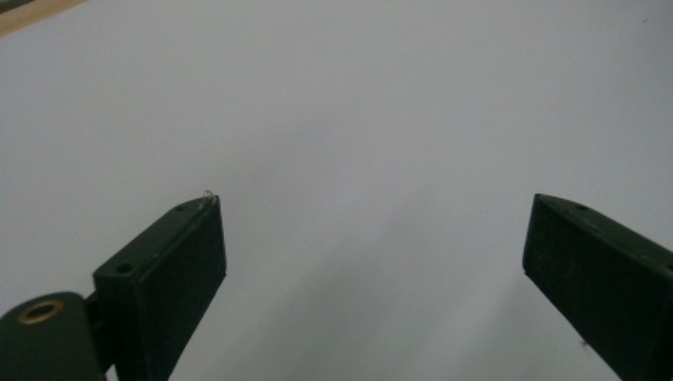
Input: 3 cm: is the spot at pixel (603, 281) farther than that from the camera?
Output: yep
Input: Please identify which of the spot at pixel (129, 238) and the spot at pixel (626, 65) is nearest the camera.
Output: It's the spot at pixel (129, 238).
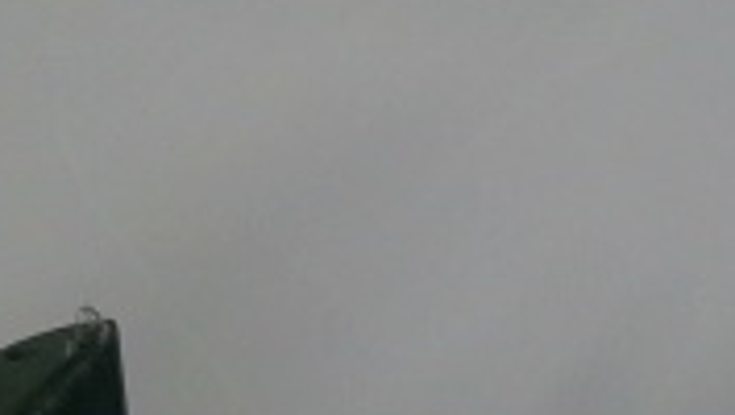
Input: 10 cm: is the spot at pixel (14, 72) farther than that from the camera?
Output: yep
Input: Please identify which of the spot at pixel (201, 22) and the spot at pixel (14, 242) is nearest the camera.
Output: It's the spot at pixel (14, 242).
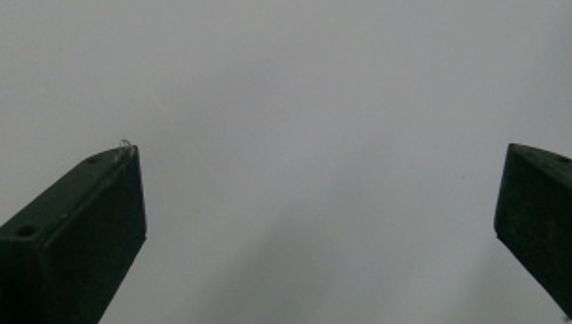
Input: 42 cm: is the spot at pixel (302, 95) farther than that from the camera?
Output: nope
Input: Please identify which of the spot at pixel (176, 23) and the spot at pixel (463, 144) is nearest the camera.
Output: It's the spot at pixel (463, 144).
